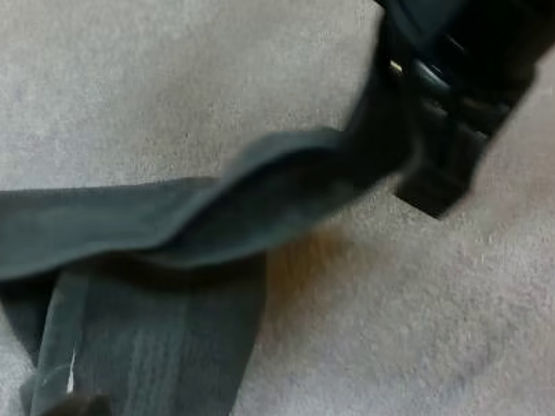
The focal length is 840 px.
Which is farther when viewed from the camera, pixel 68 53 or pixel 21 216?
pixel 68 53

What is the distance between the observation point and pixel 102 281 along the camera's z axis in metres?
0.477

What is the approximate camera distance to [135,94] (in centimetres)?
56.2

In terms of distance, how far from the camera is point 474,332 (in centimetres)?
49.3

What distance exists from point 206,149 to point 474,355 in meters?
0.211

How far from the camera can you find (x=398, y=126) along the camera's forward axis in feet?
1.044

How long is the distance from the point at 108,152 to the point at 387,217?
7.07 inches

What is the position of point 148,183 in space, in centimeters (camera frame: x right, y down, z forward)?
(-7.9, -1.5, 52.4)

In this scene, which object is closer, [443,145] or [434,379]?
[443,145]

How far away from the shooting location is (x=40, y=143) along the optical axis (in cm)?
53.2

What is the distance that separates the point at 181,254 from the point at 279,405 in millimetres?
97

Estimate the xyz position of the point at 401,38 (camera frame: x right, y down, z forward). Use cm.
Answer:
(4.3, -5.8, 29.0)

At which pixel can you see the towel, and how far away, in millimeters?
(145, 277), 483 millimeters

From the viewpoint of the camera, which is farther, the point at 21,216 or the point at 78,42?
the point at 78,42

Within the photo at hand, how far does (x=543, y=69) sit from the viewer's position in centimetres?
62.5

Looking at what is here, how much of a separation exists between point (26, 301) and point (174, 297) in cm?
7.9

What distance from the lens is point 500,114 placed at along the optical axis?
0.295 meters

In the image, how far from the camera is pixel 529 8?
262 mm
